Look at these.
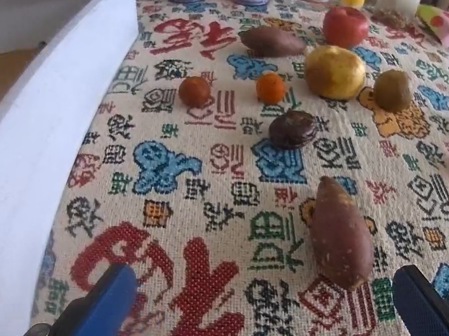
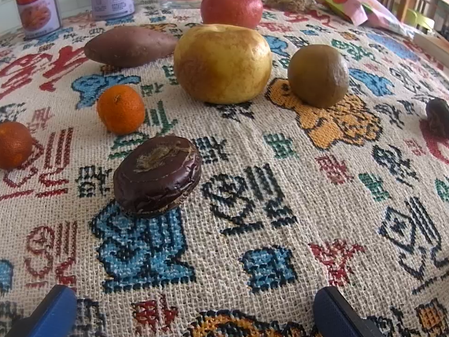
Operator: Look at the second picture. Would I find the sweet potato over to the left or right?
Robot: left
